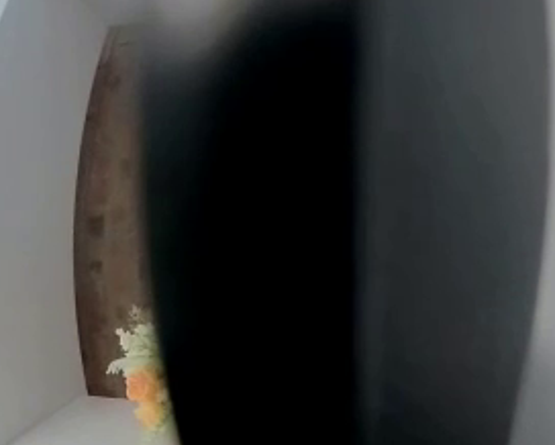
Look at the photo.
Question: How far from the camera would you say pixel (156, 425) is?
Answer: 30.0 cm

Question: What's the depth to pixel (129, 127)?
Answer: 67.5 cm

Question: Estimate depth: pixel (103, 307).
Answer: 62.4 cm

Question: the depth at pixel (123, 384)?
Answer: 59.5 cm

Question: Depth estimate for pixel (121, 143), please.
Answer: 67.1 cm

